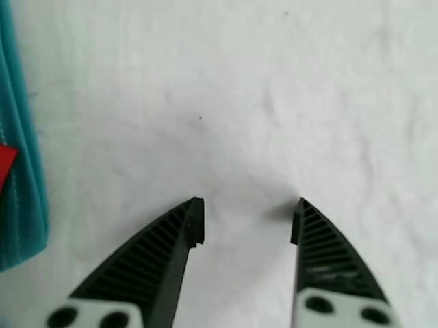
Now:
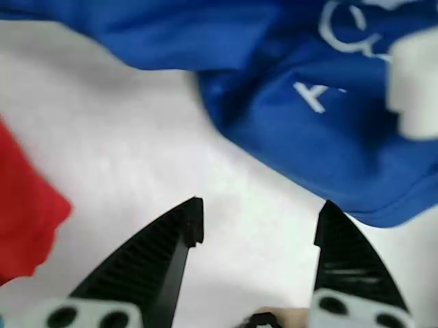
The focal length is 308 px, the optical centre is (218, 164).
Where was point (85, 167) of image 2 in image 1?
[49, 269]
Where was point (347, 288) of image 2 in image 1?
on the gripper
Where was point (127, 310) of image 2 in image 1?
on the gripper
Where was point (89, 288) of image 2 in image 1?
on the gripper
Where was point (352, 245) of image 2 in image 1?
on the gripper
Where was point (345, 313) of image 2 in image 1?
on the gripper
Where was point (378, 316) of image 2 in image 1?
on the gripper
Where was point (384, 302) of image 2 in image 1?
on the gripper
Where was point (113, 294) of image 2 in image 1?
on the gripper
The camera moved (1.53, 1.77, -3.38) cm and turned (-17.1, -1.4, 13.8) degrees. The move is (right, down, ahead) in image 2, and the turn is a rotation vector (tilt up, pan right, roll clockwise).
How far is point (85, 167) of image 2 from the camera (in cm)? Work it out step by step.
Match in image 1: (49, 269)
Lens distortion: small
Corrected for the turn = (49, 269) rotated by (17.1, 1.4, -13.8) degrees = (87, 206)
Parallax in y = 206 - 167 = 39 px
Pixels from centre = 206 - 164 = 42 px
Depth = (focal length * move down - pixels from centre * move ahead) / parallax = (308 * 1.77 - 42 * (-3.38)) / 39 = (545.16 - (-141.96)) / 39 = 687.12 / 39 = 17.6 cm
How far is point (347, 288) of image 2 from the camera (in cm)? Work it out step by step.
Match in image 1: it moves with the camera, so can't triangulate
Depth: about 8.1 cm
